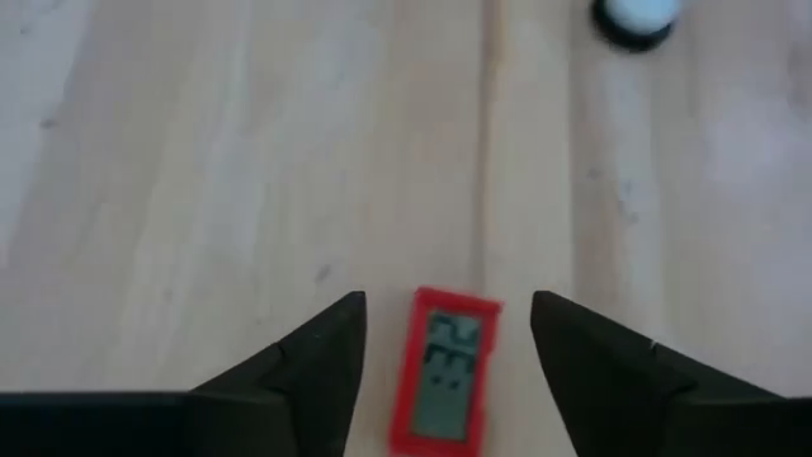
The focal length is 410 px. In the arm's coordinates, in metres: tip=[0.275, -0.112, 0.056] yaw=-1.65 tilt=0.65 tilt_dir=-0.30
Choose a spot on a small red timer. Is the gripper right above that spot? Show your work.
Small red timer: at (447, 372)
Going straight down, the gripper lands at: (415, 319)
Offset right in the image ≈ 0.012 m
Offset up in the image ≈ -0.019 m
Image right, in the arm's axes = (cos(yaw), sin(yaw)) = (cos(-1.65), sin(-1.65)) = (-0.079, -0.997)
Image up, in the arm's axes = (-sin(yaw), cos(yaw)) = (0.997, -0.079)
Move = offset right × image right + offset up × image up = 0.012 × (-0.079, -0.997) + (-0.019) × (0.997, -0.079) = (-0.020, -0.010) m
Target = tip + move = (0.275, -0.112) + (-0.020, -0.010) = (0.255, -0.122) m
Distance to move = √((-0.020)² + (-0.010)²) = 0.022 m
Lined up (within 0.02 m)? 0.022 ≥ 0.02, so no
